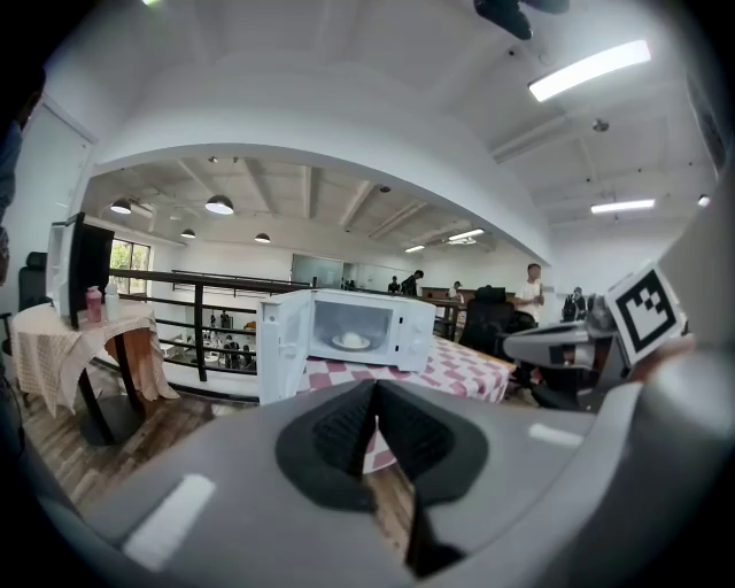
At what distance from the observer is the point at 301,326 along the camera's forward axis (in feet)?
1.68

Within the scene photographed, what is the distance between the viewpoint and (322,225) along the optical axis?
4781 millimetres

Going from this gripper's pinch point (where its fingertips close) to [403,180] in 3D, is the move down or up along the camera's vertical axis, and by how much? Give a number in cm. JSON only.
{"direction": "up", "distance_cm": 118.6}

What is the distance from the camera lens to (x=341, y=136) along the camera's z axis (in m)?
1.27

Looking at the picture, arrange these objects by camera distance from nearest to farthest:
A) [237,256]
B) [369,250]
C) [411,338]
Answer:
[411,338] < [237,256] < [369,250]

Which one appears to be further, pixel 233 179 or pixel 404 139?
pixel 233 179

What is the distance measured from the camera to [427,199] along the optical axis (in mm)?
1805

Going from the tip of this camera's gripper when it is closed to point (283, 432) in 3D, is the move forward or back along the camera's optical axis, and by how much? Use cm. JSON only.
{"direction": "back", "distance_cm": 6.1}

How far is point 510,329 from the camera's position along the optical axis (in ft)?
4.84

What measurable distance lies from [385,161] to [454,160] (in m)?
1.09

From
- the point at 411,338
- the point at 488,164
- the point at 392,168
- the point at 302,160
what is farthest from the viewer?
the point at 488,164

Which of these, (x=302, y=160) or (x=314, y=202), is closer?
(x=302, y=160)

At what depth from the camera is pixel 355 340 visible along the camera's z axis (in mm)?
621

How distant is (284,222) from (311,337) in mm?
4849

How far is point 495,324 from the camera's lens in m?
1.51

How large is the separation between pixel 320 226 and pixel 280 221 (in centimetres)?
115.0

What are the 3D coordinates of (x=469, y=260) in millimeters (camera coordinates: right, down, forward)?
(2916, -982, 4662)

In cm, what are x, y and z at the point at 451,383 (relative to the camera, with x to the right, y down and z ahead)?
(27.6, 30.3, 51.6)

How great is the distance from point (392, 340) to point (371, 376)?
142mm

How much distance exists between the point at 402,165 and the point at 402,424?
2013 millimetres

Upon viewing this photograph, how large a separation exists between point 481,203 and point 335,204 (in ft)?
12.03

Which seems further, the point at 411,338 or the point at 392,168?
the point at 392,168

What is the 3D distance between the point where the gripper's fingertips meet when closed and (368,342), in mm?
523

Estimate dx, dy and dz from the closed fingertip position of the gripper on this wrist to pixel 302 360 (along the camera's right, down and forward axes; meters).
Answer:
(-0.222, 0.159, 0.402)

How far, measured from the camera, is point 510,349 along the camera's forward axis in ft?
0.59

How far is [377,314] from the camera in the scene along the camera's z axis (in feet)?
2.02

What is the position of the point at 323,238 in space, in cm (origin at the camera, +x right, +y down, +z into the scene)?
(-135.6, -160.3, 481.2)
